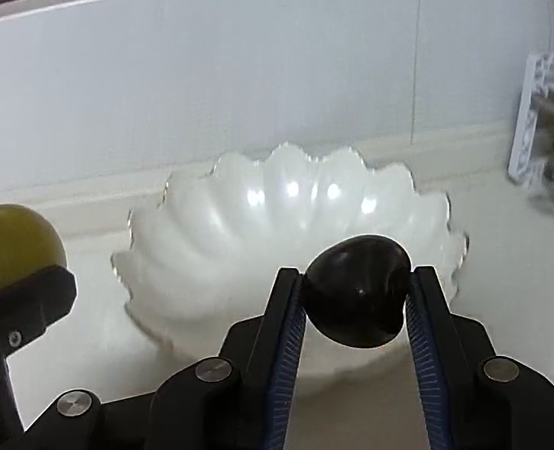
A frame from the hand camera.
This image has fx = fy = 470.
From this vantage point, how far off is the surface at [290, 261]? 17.5 in.
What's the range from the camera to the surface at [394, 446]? 11.4 in.
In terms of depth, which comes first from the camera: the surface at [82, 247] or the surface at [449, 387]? The surface at [449, 387].
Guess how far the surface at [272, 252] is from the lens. 17.9 in.
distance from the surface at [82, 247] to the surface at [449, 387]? 19.1 in.
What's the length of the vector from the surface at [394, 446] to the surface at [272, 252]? 8.8 in.
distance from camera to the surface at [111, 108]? 17.5 in.
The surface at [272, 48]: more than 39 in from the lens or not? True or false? False.
